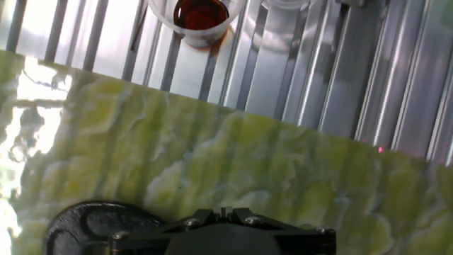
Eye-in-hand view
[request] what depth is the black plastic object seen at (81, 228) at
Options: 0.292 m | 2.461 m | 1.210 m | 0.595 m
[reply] 0.292 m
